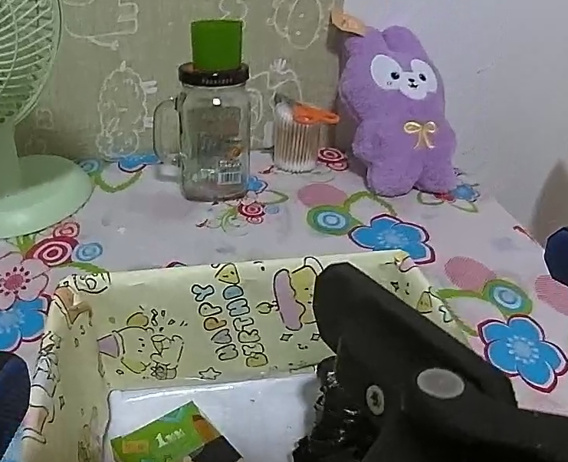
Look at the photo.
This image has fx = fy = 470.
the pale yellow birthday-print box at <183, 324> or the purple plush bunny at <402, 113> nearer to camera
pale yellow birthday-print box

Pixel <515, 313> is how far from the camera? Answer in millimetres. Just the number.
373

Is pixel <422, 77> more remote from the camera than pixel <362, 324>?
Yes.

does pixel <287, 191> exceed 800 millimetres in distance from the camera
No.

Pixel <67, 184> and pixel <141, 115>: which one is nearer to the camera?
pixel <67, 184>

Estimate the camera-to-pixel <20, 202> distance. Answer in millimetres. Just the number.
434

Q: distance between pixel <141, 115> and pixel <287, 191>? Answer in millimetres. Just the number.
217

